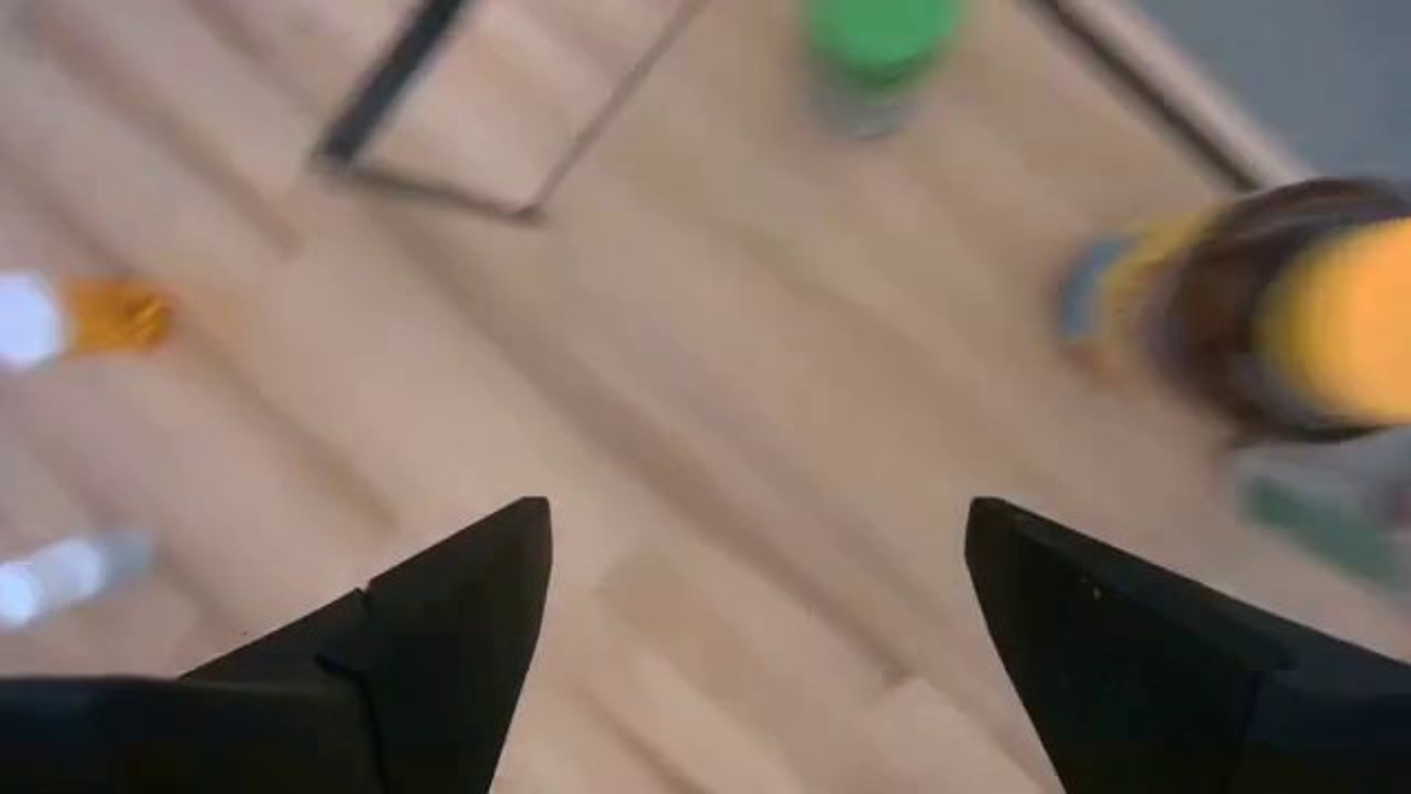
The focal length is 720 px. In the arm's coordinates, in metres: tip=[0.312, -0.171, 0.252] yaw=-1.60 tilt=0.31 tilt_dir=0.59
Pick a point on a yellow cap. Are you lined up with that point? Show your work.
Yellow cap: at (1334, 323)
Where the gripper would land: (814, 394)
Offset right in the image ≈ 0.118 m
Offset up in the image ≈ 0.031 m
Image right, in the arm's axes = (cos(yaw), sin(yaw)) = (cos(-1.60), sin(-1.60)) = (-0.029, -1.000)
Image up, in the arm's axes = (-sin(yaw), cos(yaw)) = (1.000, -0.029)
Move = offset right × image right + offset up × image up = 0.118 × (-0.029, -1.000) + 0.031 × (1.000, -0.029) = (0.028, -0.119) m
Target = tip + move = (0.312, -0.171) + (0.028, -0.119) = (0.340, -0.290) m
Distance to move = √(0.028² + (-0.119)²) = 0.122 m
Lined up (within 0.02 m)? 0.122 ≥ 0.02, so no
